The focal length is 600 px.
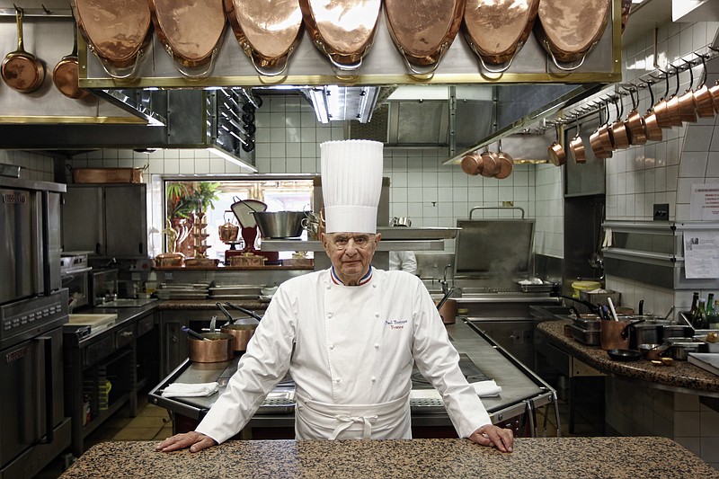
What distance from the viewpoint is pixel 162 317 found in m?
6.11

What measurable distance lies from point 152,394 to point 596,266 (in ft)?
15.1

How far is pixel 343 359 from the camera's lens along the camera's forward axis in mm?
2223

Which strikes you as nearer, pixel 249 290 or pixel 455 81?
pixel 455 81

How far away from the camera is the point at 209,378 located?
2982 mm

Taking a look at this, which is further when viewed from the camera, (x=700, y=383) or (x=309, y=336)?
(x=700, y=383)

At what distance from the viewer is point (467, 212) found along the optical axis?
277 inches

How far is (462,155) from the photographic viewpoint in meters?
4.49

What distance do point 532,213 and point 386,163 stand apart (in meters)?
1.81

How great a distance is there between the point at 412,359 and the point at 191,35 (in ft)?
4.60

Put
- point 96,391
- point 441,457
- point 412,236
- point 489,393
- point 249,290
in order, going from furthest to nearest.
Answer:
point 249,290 > point 96,391 > point 412,236 > point 489,393 > point 441,457

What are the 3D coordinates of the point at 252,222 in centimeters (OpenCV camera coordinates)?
(-117, -19, 664)

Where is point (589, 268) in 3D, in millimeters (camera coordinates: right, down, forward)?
(2314, 290, 6094)

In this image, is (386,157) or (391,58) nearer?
(391,58)

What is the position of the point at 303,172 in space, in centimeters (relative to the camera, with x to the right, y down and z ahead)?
(-65, -77, 698)

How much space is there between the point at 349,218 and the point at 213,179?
5.11 m

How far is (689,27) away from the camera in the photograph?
12.3ft

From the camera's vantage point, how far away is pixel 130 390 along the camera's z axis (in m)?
5.50

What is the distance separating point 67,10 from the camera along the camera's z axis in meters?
2.98

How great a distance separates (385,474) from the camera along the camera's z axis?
151 centimetres

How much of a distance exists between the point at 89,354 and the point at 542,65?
3933 mm

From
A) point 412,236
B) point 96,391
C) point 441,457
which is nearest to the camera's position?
point 441,457

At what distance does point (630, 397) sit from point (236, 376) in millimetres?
3450
